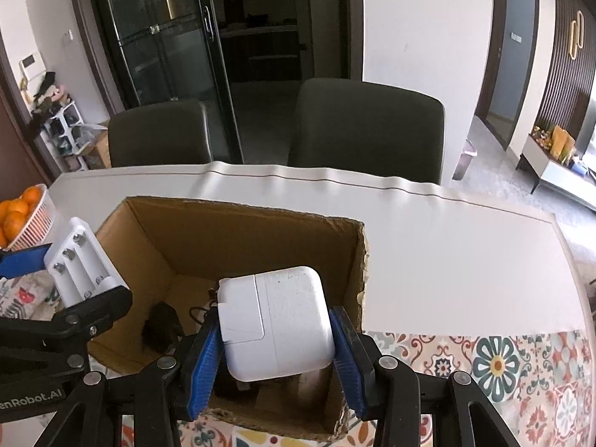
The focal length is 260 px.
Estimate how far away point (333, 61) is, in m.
1.103
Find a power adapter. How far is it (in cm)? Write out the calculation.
Location: (277, 324)
Edge pixels: (220, 333), (328, 315)
Apparent size = sqrt((328 - 220)**2 + (333 - 315)**2) = 109 px
Real size ~ 4.3 cm
Distance = focal length * real size / apparent size = 260 * 4.3 / 109 = 10.3 cm
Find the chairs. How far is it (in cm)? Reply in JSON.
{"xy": [366, 128], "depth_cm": 54.8}
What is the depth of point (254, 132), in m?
2.012
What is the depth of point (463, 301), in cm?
28.5
